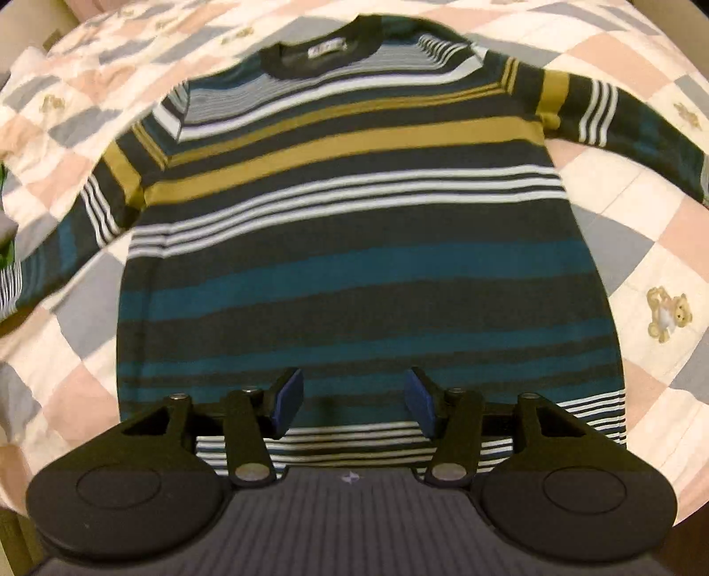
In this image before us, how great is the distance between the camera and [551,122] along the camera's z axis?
0.877 feet

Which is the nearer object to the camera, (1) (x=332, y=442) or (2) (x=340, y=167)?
(1) (x=332, y=442)

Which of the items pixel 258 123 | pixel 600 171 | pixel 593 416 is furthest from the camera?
pixel 258 123

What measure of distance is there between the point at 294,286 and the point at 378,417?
0.119m

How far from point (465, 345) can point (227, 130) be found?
347mm

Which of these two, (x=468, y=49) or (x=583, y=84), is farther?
(x=468, y=49)

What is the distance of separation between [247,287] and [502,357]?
209mm

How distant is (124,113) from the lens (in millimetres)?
413

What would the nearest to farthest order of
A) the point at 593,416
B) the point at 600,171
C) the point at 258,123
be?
the point at 593,416
the point at 600,171
the point at 258,123

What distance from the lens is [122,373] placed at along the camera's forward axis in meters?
0.260

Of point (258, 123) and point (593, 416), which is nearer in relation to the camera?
point (593, 416)

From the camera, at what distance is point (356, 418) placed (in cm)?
22.5

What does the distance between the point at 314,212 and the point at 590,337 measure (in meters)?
0.254

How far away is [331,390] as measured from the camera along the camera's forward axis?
233 millimetres

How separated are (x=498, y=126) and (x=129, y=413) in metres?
0.458

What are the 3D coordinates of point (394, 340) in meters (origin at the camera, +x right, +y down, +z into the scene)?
(0.029, 0.027, 0.236)

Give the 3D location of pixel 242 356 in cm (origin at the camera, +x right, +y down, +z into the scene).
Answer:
(-8.9, 4.2, 25.2)

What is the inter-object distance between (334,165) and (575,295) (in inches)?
9.47

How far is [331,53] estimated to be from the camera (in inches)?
13.91

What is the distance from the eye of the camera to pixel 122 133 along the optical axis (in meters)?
0.360

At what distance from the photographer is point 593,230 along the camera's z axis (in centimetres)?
24.0

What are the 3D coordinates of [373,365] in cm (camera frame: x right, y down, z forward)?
(1.4, 4.5, 23.4)

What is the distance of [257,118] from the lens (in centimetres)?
33.2
